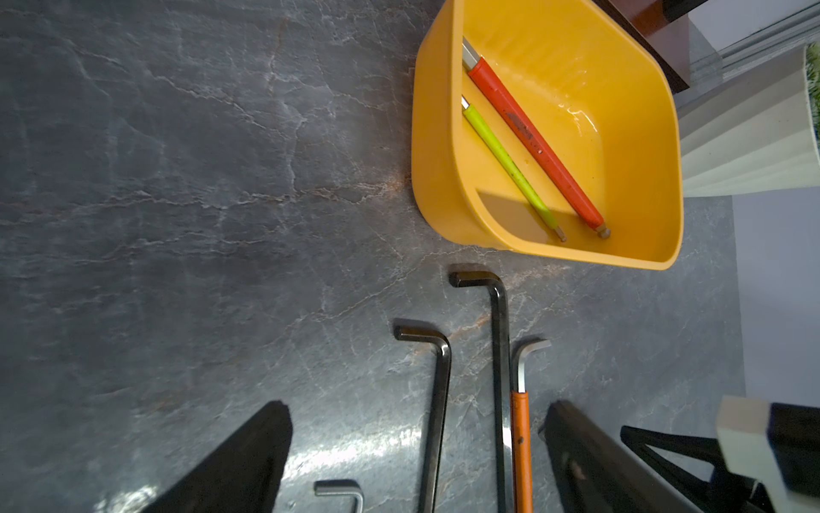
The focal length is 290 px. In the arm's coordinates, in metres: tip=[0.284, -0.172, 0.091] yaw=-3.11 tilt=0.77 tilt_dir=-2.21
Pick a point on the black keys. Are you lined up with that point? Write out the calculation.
Black keys: at (438, 399)
Going straight down, the gripper lands at: (342, 364)
Offset right in the image ≈ 0.061 m
Offset up in the image ≈ -0.026 m
Image right, in the arm's axes = (cos(yaw), sin(yaw)) = (cos(-3.11), sin(-3.11)) = (-1.000, -0.032)
Image up, in the arm's axes = (-sin(yaw), cos(yaw)) = (0.032, -1.000)
Move = offset right * image right + offset up * image up = 0.061 * (-1.000, -0.032) + (-0.026) * (0.032, -1.000) = (-0.062, 0.024) m
Goal = tip + move = (0.284, -0.172) + (-0.062, 0.024) = (0.222, -0.148) m
Length of the move = sqrt((-0.062)^2 + 0.024^2) = 0.066 m
Lined up (within 0.02 m)? 0.066 >= 0.02, so no
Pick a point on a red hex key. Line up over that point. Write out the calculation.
Red hex key: at (531, 137)
Going straight down, the gripper lands at: (342, 364)
Offset right in the image ≈ 0.146 m
Offset up in the image ≈ 0.151 m
Image right, in the arm's axes = (cos(yaw), sin(yaw)) = (cos(-3.11), sin(-3.11)) = (-1.000, -0.032)
Image up, in the arm's axes = (-sin(yaw), cos(yaw)) = (0.032, -1.000)
Move = offset right * image right + offset up * image up = 0.146 * (-1.000, -0.032) + 0.151 * (0.032, -1.000) = (-0.141, -0.156) m
Goal = tip + move = (0.284, -0.172) + (-0.141, -0.156) = (0.143, -0.328) m
Length of the move = sqrt((-0.141)^2 + (-0.156)^2) = 0.210 m
Already lined up (within 0.02 m)? 0.210 >= 0.02, so no
